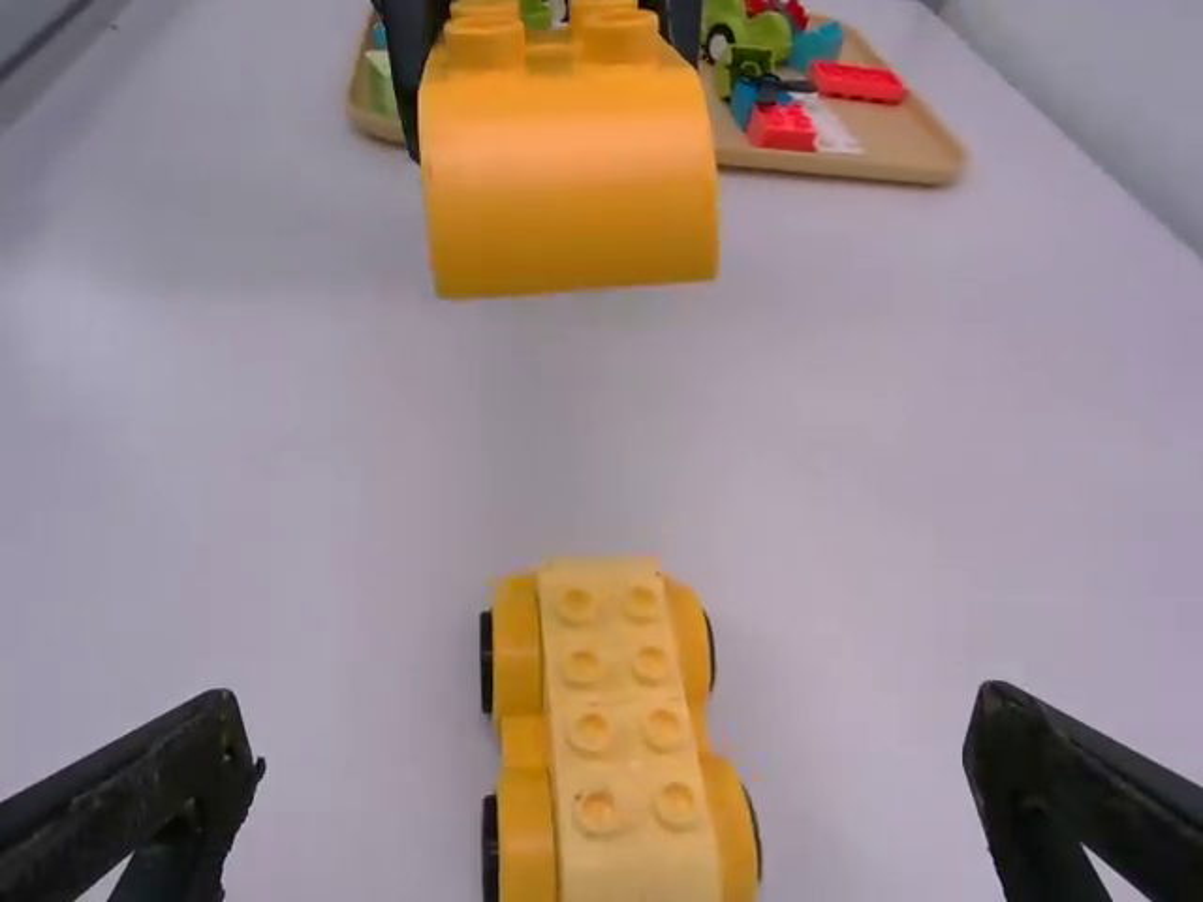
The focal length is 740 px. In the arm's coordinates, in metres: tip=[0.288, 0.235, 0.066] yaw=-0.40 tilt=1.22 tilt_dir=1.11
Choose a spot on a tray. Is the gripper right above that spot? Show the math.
Tray: at (886, 160)
Where the gripper would land: (560, 873)
Gap right in the picture ~ 0.181 m
Gap up in the picture ~ 0.394 m
Picture right, in the arm's axes = (cos(yaw), sin(yaw)) = (cos(-0.40), sin(-0.40)) = (0.921, -0.389)
Picture up, in the arm's axes = (-sin(yaw), cos(yaw)) = (0.389, 0.921)
Move = gap right * picture right + gap up * picture up = 0.181 * (0.921, -0.389) + 0.394 * (0.389, 0.921) = (0.320, 0.292) m
Goal = tip + move = (0.288, 0.235) + (0.320, 0.292) = (0.608, 0.527) m
Length of the move = sqrt(0.320**2 + 0.292**2) = 0.433 m
Lined up (within 0.02 m)? 0.433 >= 0.02, so no
